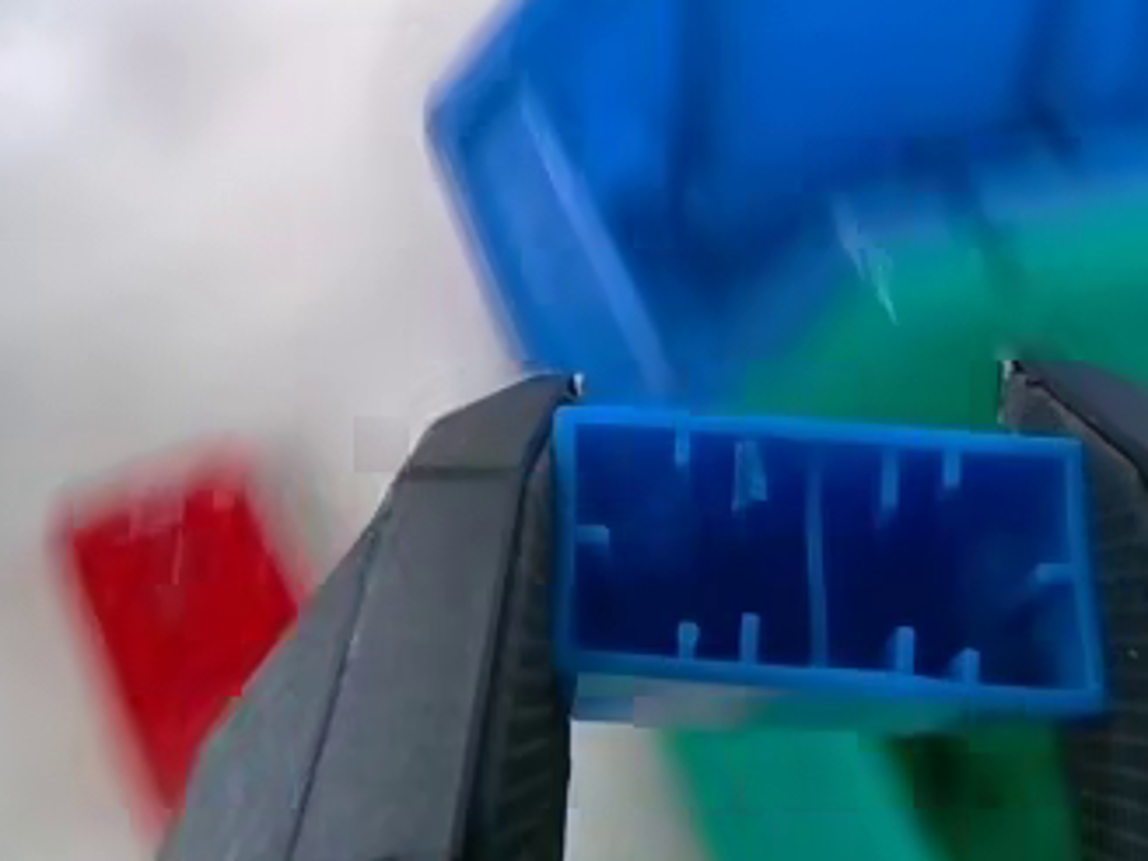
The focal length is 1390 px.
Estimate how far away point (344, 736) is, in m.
0.062
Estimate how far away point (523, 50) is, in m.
0.277
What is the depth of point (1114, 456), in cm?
7.9
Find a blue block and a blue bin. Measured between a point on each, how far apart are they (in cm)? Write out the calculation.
Blue block: at (757, 568), depth: about 8.3 cm
Blue bin: at (750, 78), depth: about 30.8 cm
Difference in the image plane: about 6.6 cm
Depth difference = 30.8 - 8.3 = 22.5 cm
Total distance = sqrt(difference in the image plane^2 + depth difference^2) = sqrt(6.6^2 + 22.5^2) = 23.4 cm
